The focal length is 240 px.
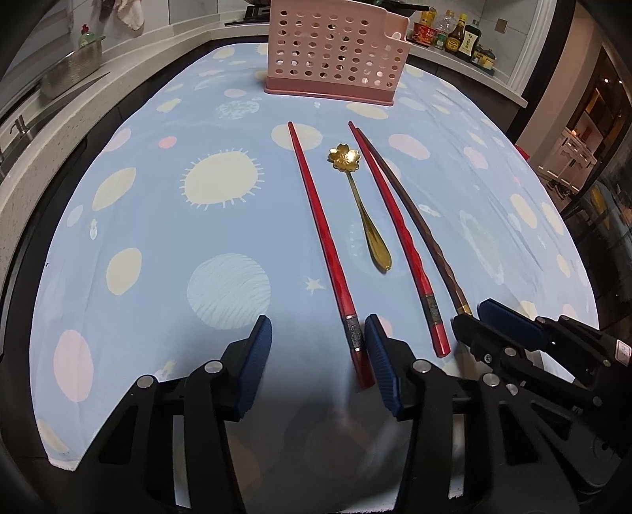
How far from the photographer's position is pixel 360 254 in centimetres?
15.3

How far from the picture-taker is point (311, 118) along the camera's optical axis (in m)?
0.235

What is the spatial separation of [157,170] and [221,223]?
96 millimetres

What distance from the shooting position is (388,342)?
0.312 ft

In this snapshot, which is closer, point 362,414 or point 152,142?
point 362,414

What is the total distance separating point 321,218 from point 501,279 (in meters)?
0.156

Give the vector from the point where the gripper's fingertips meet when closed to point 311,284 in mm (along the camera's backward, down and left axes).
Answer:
(-8, -19, 2)

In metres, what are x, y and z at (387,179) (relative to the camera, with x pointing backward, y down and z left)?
(-0.196, -0.067, -0.061)

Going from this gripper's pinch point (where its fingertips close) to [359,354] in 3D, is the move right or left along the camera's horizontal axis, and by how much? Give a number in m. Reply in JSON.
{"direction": "right", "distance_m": 0.023}

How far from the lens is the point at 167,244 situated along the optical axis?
0.457ft

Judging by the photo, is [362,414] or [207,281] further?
[207,281]

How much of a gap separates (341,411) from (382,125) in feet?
0.914

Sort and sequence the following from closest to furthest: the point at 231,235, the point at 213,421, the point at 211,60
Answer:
the point at 213,421, the point at 231,235, the point at 211,60

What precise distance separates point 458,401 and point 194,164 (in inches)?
9.11

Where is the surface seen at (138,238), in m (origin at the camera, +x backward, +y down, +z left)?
(-0.138, -0.013, 0.126)

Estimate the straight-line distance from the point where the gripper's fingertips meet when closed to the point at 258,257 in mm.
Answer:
50

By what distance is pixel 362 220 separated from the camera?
16.8 centimetres

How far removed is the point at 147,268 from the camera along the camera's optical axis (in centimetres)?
12.9

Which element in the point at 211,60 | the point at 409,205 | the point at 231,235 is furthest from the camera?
the point at 211,60

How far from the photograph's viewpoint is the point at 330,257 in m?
0.147

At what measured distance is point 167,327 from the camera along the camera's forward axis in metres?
0.113

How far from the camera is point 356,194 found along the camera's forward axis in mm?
180

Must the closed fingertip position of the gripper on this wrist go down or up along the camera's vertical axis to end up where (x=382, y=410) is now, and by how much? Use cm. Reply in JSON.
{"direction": "down", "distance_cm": 4.5}

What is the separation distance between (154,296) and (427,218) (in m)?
0.202

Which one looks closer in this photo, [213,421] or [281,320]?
[213,421]

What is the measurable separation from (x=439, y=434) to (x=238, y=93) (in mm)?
363

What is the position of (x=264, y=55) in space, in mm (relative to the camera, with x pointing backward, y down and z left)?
(-376, -427, 111)
